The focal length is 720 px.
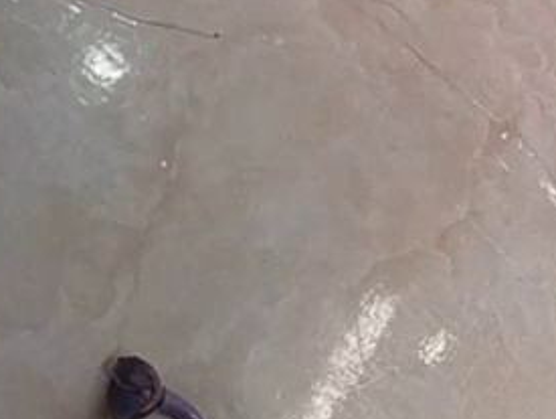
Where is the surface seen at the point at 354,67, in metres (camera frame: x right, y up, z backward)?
(0.020, 0.036, -0.182)

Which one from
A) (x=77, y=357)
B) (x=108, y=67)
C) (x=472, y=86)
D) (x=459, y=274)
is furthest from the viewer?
(x=472, y=86)

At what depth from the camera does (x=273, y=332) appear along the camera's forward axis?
149 mm

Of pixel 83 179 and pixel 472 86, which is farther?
pixel 472 86

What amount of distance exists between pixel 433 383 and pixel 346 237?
0.040 m

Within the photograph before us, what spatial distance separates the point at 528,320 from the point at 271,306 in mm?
74

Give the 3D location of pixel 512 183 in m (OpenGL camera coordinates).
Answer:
(0.066, 0.007, -0.193)

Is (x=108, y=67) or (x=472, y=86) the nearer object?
(x=108, y=67)

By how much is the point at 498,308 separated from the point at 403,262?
1.20 inches

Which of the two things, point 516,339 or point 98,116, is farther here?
point 516,339

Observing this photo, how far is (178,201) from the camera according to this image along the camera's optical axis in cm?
15.0

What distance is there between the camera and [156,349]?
0.451ft

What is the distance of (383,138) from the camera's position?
0.178 meters

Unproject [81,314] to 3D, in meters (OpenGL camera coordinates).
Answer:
(-0.037, -0.021, -0.134)

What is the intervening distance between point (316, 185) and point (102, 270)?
0.178 ft

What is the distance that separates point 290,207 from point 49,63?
62 mm

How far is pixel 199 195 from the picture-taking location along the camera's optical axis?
152 millimetres

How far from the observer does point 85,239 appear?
139 millimetres

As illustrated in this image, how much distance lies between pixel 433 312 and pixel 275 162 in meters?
0.052

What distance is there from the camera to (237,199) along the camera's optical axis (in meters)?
0.156

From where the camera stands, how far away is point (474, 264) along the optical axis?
0.177 m

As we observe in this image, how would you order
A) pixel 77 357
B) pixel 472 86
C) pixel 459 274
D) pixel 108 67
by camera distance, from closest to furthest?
pixel 77 357
pixel 108 67
pixel 459 274
pixel 472 86

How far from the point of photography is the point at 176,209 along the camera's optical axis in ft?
0.489
